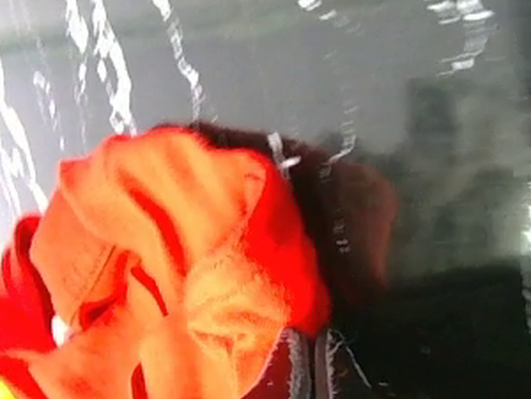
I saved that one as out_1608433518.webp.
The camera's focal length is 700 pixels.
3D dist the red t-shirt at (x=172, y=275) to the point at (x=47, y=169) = 15.3 cm
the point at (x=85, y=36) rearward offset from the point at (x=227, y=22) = 7.0 cm
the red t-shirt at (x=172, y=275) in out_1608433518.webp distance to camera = 16.8 cm
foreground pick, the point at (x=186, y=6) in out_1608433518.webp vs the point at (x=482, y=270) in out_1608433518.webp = the point at (x=482, y=270) in out_1608433518.webp
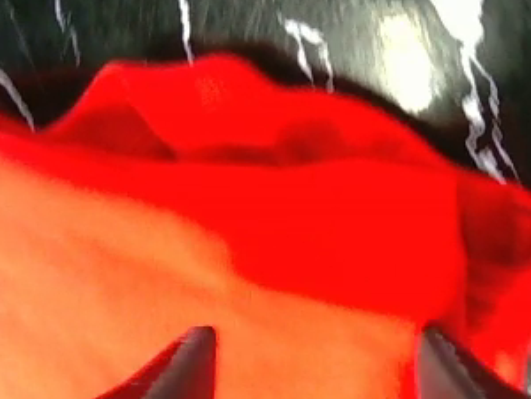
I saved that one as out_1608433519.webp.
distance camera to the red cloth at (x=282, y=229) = 15.6 cm
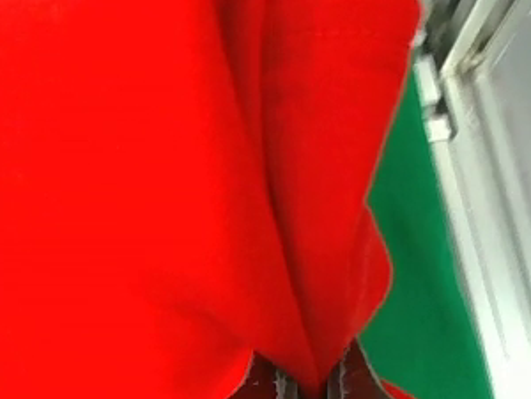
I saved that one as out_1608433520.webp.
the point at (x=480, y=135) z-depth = 33.7 cm
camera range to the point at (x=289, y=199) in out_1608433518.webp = 14.1 cm
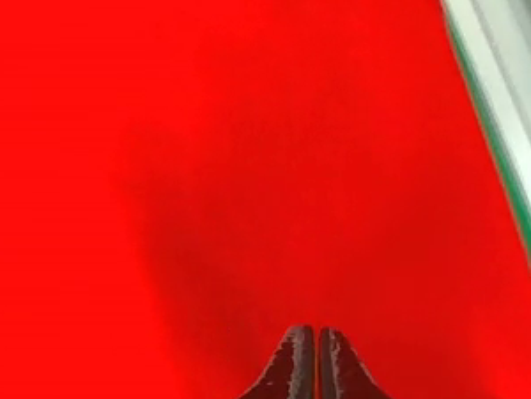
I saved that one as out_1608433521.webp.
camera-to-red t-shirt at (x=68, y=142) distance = 21.7 cm
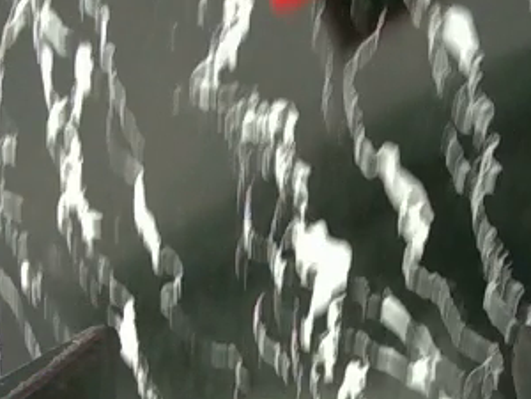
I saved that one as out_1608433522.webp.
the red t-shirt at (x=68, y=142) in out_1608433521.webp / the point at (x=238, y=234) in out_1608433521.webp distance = 5.8 cm
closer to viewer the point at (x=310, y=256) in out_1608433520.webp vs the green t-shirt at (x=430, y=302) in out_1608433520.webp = the point at (x=310, y=256) in out_1608433520.webp
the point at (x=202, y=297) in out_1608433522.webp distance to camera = 38.1 cm
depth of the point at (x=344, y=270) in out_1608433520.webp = 12.5 cm
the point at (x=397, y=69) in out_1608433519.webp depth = 15.2 cm
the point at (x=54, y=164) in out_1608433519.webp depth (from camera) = 17.8 cm
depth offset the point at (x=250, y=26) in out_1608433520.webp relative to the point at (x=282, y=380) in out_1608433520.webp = 3.2 cm
